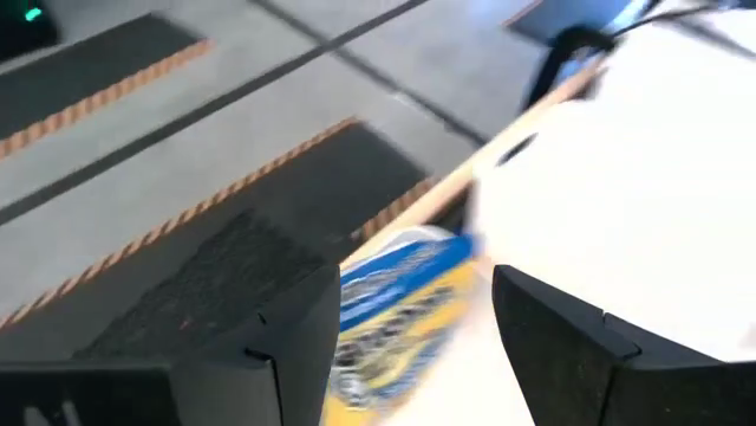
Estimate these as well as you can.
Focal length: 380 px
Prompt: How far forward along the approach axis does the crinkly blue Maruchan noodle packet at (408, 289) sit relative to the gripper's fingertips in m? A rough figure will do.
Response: 0.07 meters

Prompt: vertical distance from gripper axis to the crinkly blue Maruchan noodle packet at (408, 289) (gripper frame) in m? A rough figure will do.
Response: 0.05 meters down

